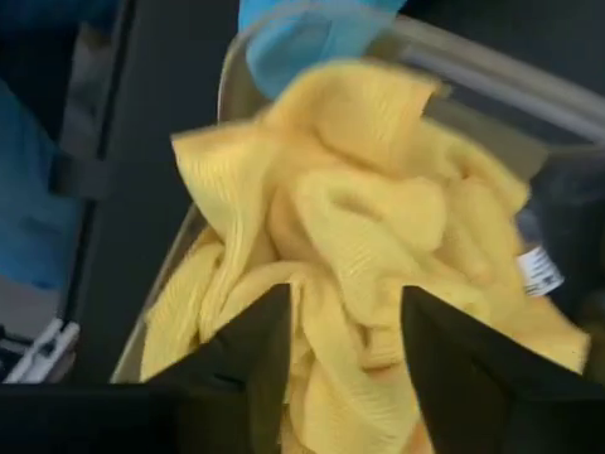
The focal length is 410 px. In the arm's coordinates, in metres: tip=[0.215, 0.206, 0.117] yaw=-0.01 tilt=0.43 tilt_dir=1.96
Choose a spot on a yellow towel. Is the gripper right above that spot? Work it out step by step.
Yellow towel: pixel (358, 206)
Where the gripper would land: (356, 290)
Gap right in the image ≈ 0.000 m
Gap up in the image ≈ 0.028 m
Image right, in the arm's axes = (cos(yaw), sin(yaw)) = (cos(-0.01), sin(-0.01)) = (1.000, -0.010)
Image up, in the arm's axes = (-sin(yaw), cos(yaw)) = (0.010, 1.000)
Move = gap right · image right + gap up · image up = 0.000 · (1.000, -0.010) + 0.028 · (0.010, 1.000) = (0.000, 0.028) m
Goal = tip + move = (0.215, 0.206) + (0.000, 0.028) = (0.215, 0.234) m
Distance to move = √(0.000² + 0.028²) = 0.028 m
Lined up (within 0.02 m)? 0.028 ≥ 0.02, so no
